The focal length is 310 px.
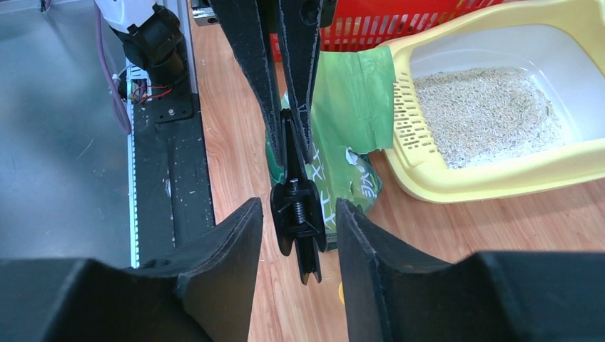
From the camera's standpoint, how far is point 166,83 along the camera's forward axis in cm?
55.4

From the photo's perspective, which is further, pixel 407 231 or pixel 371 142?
pixel 407 231

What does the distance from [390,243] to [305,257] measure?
0.085 metres

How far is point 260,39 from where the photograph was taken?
0.126 m

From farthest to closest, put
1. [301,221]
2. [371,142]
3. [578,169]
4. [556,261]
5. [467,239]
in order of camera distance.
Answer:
[467,239]
[578,169]
[371,142]
[301,221]
[556,261]

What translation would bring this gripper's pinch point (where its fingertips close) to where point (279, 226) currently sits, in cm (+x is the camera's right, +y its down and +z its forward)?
(-0.4, 1.0, -0.1)

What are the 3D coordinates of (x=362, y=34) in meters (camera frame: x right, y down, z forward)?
(0.107, -0.229, 0.517)

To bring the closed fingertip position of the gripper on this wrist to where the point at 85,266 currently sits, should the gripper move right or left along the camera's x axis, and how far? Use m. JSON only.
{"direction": "left", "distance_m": 0.018}

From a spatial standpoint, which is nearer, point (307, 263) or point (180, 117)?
point (307, 263)

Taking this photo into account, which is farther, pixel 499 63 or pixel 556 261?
pixel 499 63

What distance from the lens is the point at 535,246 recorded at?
45.4cm

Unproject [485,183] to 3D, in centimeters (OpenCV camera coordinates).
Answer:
(23.6, 1.8, 38.5)

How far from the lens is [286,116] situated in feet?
0.496

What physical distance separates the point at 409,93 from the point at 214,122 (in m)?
0.329

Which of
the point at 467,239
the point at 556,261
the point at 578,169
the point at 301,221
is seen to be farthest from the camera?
the point at 467,239

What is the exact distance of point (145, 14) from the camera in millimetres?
429

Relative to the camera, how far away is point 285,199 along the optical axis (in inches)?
5.86

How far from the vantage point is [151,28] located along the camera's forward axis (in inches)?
17.45

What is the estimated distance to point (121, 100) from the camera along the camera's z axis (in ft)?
1.838

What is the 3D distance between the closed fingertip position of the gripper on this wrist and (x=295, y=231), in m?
0.014

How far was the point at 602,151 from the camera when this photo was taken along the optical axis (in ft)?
1.169

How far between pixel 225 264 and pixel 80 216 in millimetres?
523

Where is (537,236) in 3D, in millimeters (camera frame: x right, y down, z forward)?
(360, 102, 458)

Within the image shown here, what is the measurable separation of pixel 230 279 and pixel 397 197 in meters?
0.439

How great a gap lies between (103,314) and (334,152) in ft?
0.884

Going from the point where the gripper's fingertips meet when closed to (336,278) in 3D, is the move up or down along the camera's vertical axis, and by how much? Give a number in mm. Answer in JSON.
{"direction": "down", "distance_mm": 140}

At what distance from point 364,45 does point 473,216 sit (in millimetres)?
340
